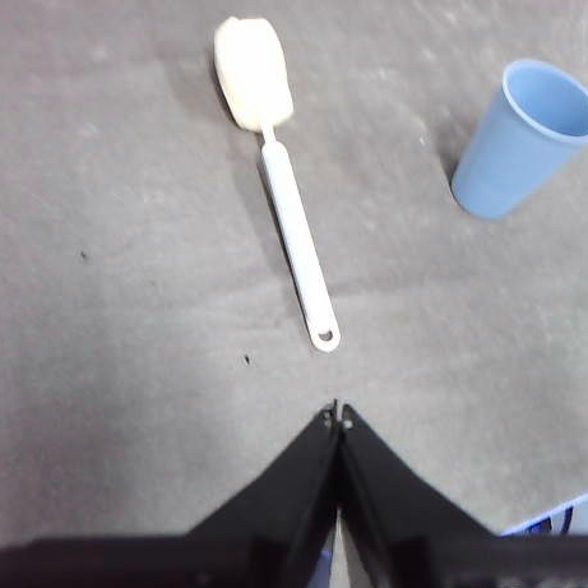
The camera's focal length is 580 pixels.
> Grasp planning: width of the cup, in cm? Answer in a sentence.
Edge to edge, the cup spans 6.7 cm.
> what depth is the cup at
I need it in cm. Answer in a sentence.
By my estimate, the cup is 43.6 cm from the camera.
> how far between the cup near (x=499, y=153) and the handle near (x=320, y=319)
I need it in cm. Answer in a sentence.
Measured in 3D, the distance from the cup near (x=499, y=153) to the handle near (x=320, y=319) is 18.9 cm.
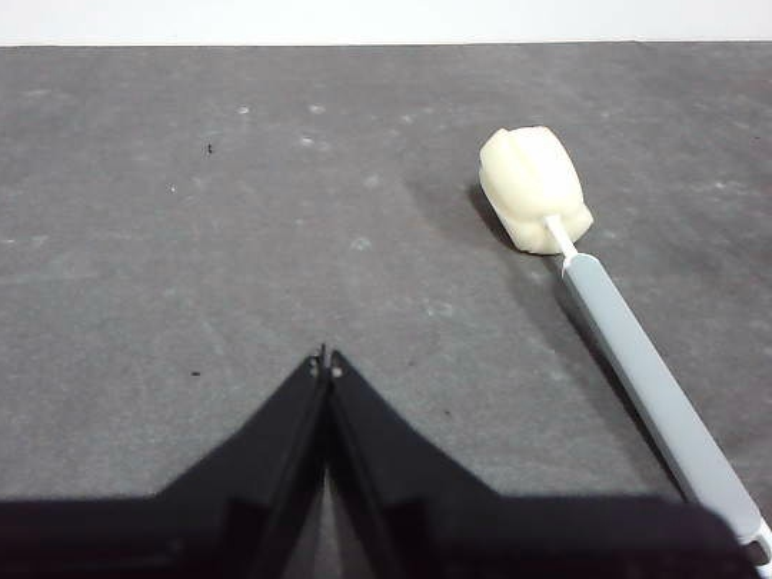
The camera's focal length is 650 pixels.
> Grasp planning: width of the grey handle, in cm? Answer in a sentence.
Edge to edge, the grey handle spans 2.0 cm.
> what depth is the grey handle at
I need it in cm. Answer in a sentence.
By my estimate, the grey handle is 24.9 cm from the camera.
